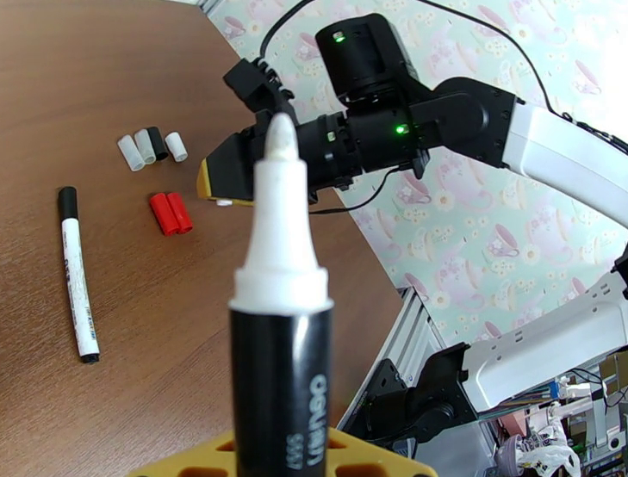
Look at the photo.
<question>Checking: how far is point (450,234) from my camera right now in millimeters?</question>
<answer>Roughly 615 millimeters.</answer>
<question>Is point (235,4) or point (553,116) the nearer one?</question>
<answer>Point (553,116).</answer>
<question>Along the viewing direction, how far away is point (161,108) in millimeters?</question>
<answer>Roughly 387 millimeters.</answer>
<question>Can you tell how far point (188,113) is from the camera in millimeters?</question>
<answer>Roughly 419 millimeters.</answer>
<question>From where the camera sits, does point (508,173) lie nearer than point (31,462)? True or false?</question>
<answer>False.</answer>
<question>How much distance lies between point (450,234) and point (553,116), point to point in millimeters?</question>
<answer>Roughly 418 millimeters.</answer>
